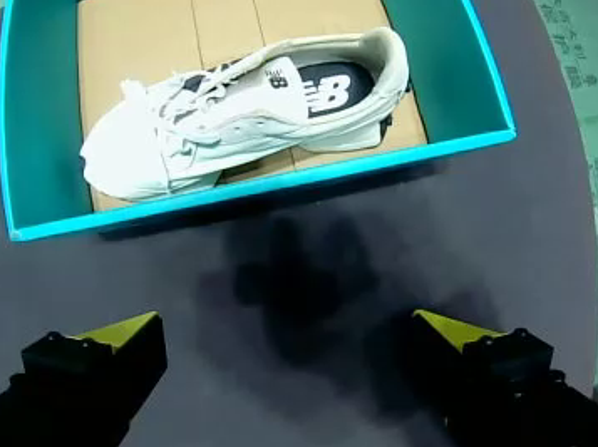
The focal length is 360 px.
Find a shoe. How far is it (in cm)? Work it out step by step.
Pixel: (230, 116)
Opposite edges: (232, 61), (256, 159)
Size in the image = sqrt((256 - 232)**2 + (159 - 61)**2) = 101 px
True size ~ 7.5 cm
Distance from the camera = focal length * true size / size in the image = 360 * 7.5 / 101 = 26.7 cm
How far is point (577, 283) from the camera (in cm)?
35.0
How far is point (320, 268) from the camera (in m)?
0.340
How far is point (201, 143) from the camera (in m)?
0.243
